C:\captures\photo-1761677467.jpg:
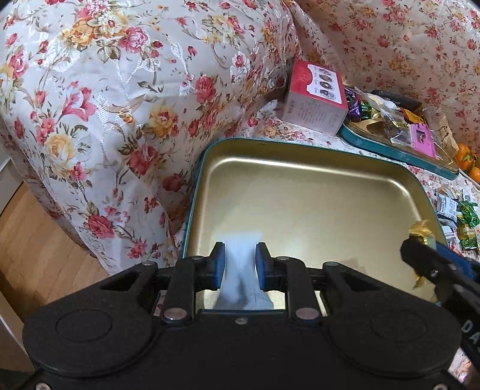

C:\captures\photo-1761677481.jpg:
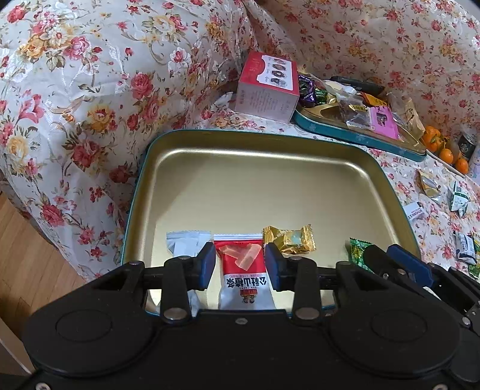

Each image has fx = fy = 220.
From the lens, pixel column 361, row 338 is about 44 mm away.
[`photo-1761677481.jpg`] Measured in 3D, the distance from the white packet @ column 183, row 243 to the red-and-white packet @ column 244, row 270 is 60 mm.
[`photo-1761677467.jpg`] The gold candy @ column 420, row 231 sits 121 mm from the camera.
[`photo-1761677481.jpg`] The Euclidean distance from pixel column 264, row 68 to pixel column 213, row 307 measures 370 mm.
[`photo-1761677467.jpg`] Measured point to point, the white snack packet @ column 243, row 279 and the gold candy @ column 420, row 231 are 155 mm apart.
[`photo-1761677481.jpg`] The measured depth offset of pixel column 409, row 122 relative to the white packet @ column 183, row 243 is 180 mm.
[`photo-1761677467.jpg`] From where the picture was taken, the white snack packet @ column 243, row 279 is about 194 mm away.
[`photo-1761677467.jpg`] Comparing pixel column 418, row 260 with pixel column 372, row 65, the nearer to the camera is pixel column 418, row 260.
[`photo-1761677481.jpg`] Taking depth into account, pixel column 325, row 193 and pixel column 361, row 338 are 246 mm apart.
